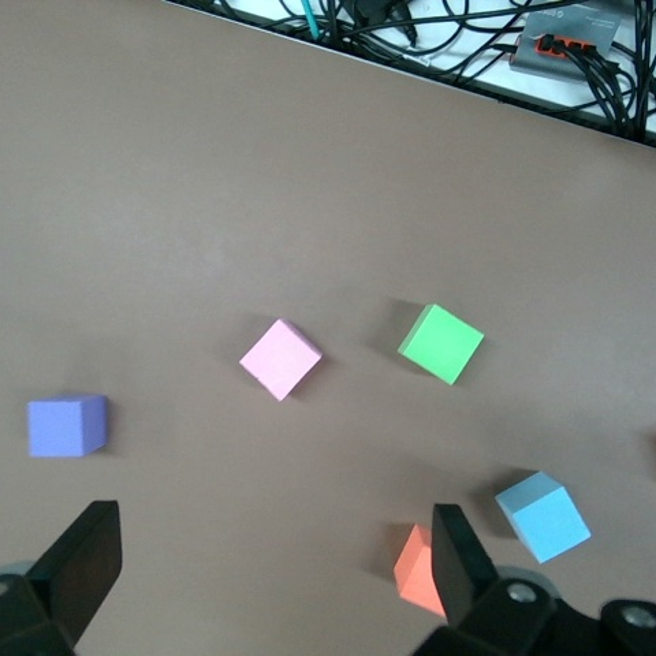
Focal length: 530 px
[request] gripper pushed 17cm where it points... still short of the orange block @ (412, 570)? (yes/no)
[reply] Yes
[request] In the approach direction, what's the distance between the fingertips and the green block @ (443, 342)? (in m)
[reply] 0.386m
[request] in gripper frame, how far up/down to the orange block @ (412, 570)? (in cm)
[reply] Down: 22.0cm
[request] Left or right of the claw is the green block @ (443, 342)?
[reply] Right
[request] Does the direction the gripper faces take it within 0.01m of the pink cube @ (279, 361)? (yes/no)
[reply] No
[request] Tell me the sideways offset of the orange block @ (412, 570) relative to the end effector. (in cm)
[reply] Right: 11.8cm
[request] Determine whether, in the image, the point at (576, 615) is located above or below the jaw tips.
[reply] Below
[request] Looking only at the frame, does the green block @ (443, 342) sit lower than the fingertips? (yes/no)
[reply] No
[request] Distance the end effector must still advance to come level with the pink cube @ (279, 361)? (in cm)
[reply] 39.6cm
